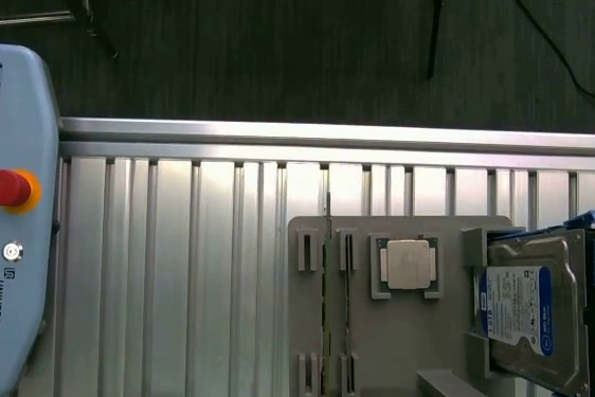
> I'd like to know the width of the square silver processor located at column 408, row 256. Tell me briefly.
Looks like 39 mm.
